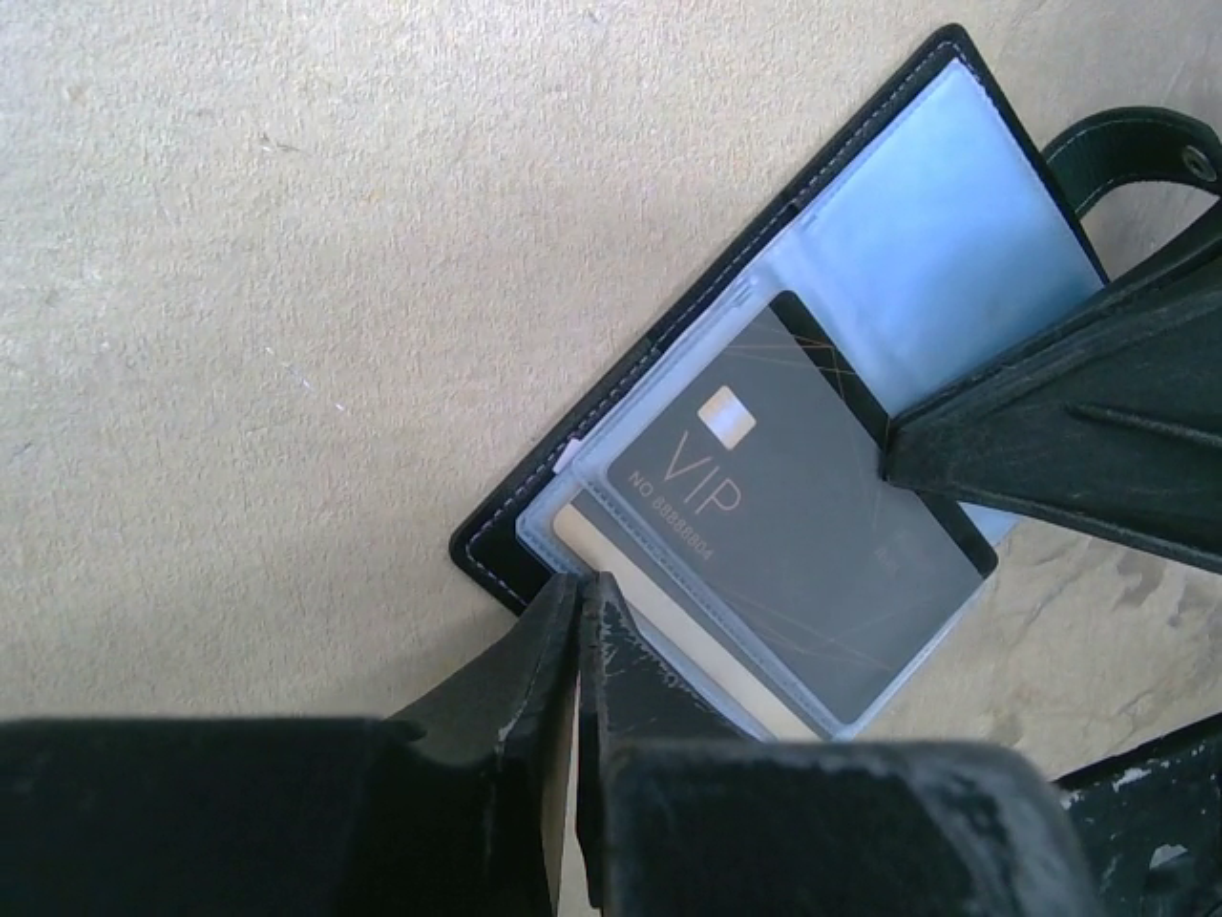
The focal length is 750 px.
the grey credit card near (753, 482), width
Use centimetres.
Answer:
approximately 4.9cm
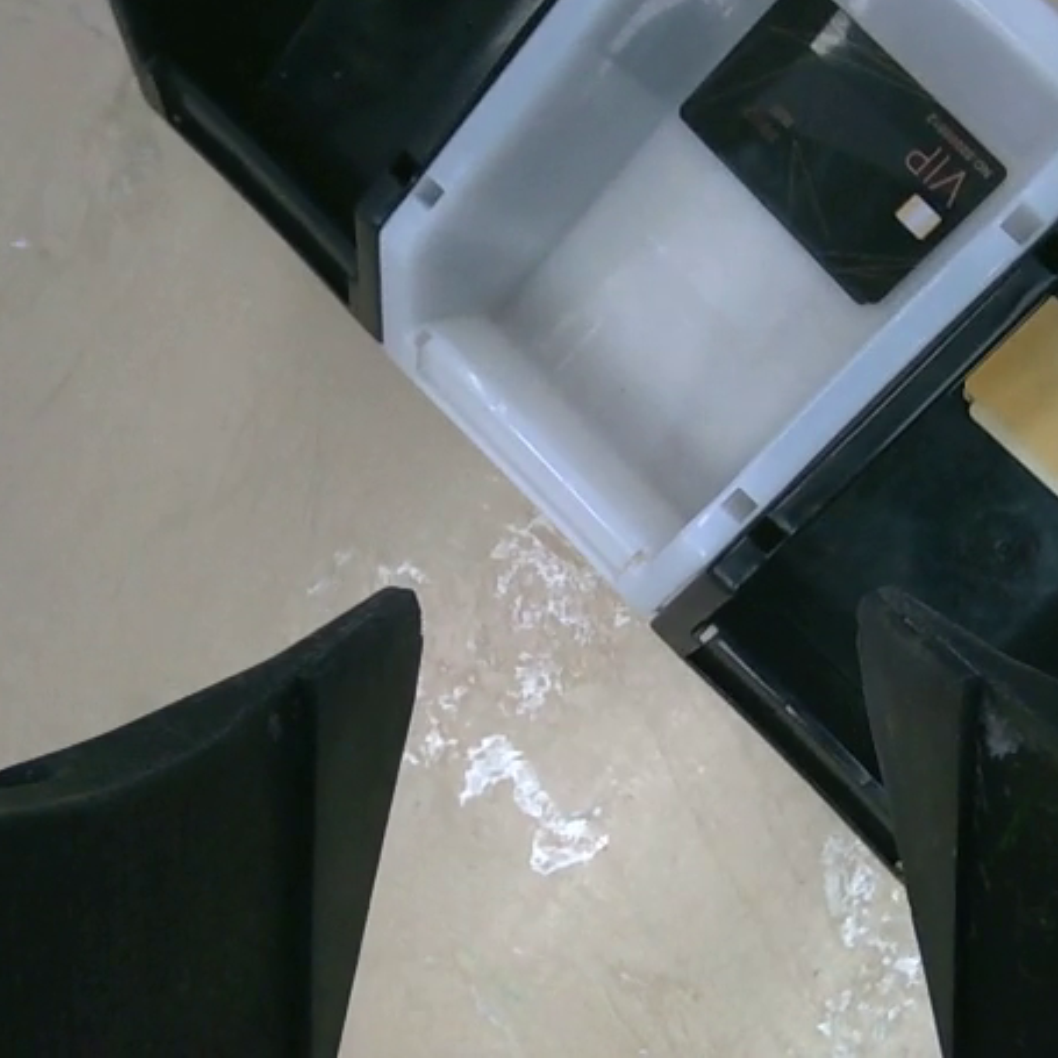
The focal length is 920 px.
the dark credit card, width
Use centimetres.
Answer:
approximately 5.6cm
